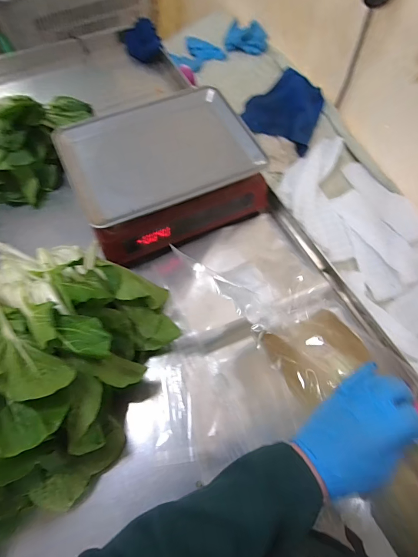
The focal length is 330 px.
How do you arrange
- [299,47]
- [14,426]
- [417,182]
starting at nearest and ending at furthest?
[14,426]
[417,182]
[299,47]

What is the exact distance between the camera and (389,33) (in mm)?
607

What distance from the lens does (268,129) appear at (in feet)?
2.522

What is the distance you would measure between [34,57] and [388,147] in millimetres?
907

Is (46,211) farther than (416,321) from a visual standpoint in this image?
Yes

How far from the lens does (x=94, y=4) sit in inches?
46.21

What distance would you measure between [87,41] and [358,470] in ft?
3.592

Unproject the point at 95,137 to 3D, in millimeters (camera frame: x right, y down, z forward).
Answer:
(-209, -260, 616)

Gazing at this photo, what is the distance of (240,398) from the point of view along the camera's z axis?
1.723 ft

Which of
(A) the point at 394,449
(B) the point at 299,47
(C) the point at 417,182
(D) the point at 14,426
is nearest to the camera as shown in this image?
(A) the point at 394,449

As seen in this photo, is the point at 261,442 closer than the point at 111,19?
Yes

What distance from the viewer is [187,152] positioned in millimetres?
623

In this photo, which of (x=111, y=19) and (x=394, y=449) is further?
(x=111, y=19)

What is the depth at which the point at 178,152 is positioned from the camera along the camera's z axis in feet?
2.050

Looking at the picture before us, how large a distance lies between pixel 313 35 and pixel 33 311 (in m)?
0.856

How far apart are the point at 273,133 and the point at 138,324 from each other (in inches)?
21.14

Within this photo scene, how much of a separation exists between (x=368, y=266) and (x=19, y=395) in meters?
0.603

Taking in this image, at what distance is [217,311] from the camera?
1.979 ft

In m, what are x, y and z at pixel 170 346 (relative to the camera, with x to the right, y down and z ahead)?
(-0.062, 0.110, 0.537)

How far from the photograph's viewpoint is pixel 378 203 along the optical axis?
690 millimetres

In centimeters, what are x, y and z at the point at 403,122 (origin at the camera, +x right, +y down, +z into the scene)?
(38.2, -30.6, 65.6)

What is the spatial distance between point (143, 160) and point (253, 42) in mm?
593

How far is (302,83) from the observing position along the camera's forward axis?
0.756 m
